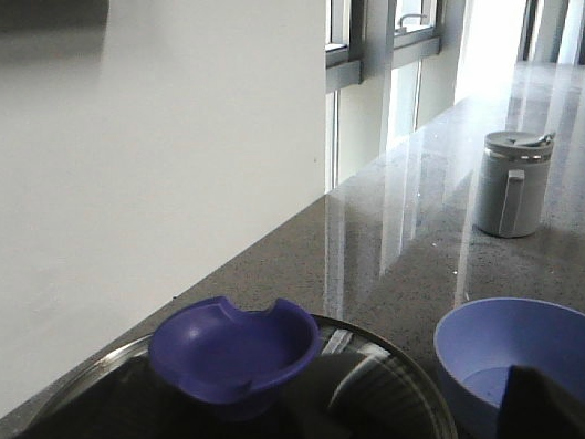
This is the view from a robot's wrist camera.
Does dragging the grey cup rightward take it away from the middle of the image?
yes

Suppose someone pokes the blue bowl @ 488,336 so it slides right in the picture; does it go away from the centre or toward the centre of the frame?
away from the centre

